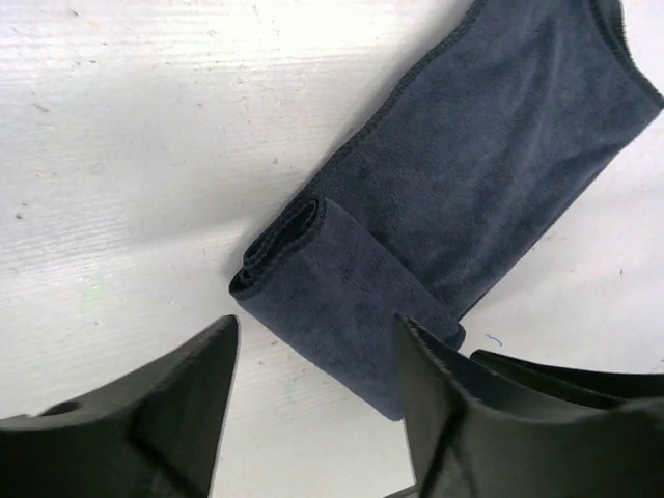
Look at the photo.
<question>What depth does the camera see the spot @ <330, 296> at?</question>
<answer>219 mm</answer>
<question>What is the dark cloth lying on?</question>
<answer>The dark cloth is lying on a pale, whitish surface with small specks.</answer>
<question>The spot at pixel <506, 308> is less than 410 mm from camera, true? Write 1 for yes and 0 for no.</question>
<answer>1</answer>
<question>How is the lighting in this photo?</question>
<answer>Bright, with soft shadows</answer>
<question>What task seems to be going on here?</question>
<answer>Folding a cloth</answer>
